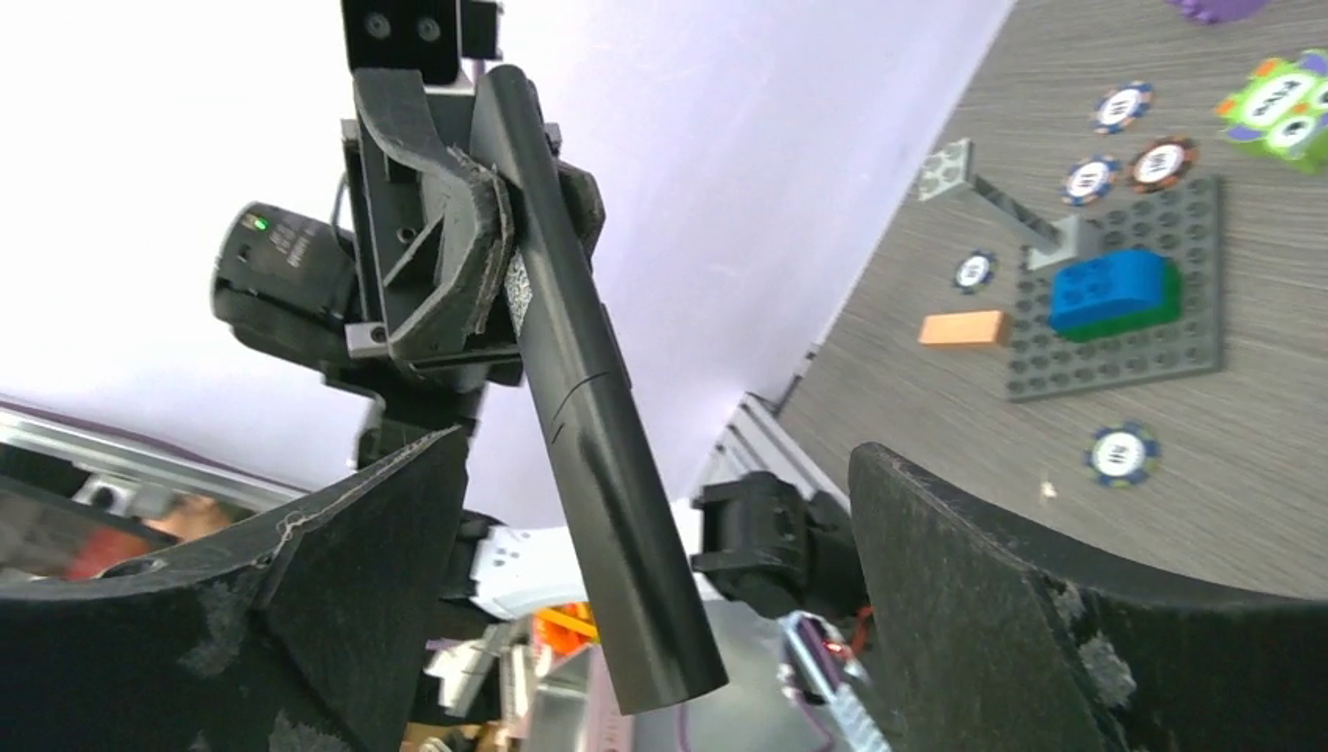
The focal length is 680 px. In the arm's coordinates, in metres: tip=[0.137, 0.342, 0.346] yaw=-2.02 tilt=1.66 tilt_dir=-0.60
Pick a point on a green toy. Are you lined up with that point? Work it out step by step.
Green toy: pixel (1275, 113)
Where the gripper would land, going straight down: (653, 454)
Offset right in the picture ≈ 0.158 m
Offset up in the picture ≈ 0.276 m
Picture right, in the arm's axes = (cos(yaw), sin(yaw)) = (cos(-2.02), sin(-2.02)) = (-0.434, -0.901)
Picture up, in the arm's axes = (-sin(yaw), cos(yaw)) = (0.901, -0.434)
Move = offset right × picture right + offset up × picture up = 0.158 × (-0.434, -0.901) + 0.276 × (0.901, -0.434) = (0.180, -0.262) m
Goal = tip + move = (0.137, 0.342) + (0.180, -0.262) = (0.317, 0.080) m
Length of the move = √(0.180² + (-0.262)²) = 0.318 m
Lined up (within 0.02 m)? 0.318 ≥ 0.02, so no
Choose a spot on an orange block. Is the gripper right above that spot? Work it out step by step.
Orange block: pixel (970, 329)
Where the gripper would land, going straight down: (653, 454)
Offset right in the picture ≈ -0.048 m, ignoring height (the point only appears right of the landing spot because of the viewpoint)
Offset up in the picture ≈ 0.316 m
Picture right, in the arm's axes = (cos(yaw), sin(yaw)) = (cos(-2.02), sin(-2.02)) = (-0.434, -0.901)
Picture up, in the arm's axes = (-sin(yaw), cos(yaw)) = (0.901, -0.434)
Move = offset right × picture right + offset up × picture up = -0.048 × (-0.434, -0.901) + 0.316 × (0.901, -0.434) = (0.306, -0.094) m
Goal = tip + move = (0.137, 0.342) + (0.306, -0.094) = (0.443, 0.248) m
Length of the move = √(0.306² + (-0.094)²) = 0.320 m
Lined up (within 0.02 m)? 0.320 ≥ 0.02, so no
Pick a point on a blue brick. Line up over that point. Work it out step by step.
Blue brick: pixel (1109, 289)
Where the gripper would land, going straight down: (653, 454)
Offset right in the picture ≈ 0.046 m
Offset up in the picture ≈ 0.224 m
Picture right, in the arm's axes = (cos(yaw), sin(yaw)) = (cos(-2.02), sin(-2.02)) = (-0.434, -0.901)
Picture up, in the arm's axes = (-sin(yaw), cos(yaw)) = (0.901, -0.434)
Move = offset right × picture right + offset up × picture up = 0.046 × (-0.434, -0.901) + 0.224 × (0.901, -0.434) = (0.182, -0.139) m
Goal = tip + move = (0.137, 0.342) + (0.182, -0.139) = (0.319, 0.203) m
Length of the move = √(0.182² + (-0.139)²) = 0.229 m
Lined up to begin with (within 0.02 m)? 0.229 ≥ 0.02, so no
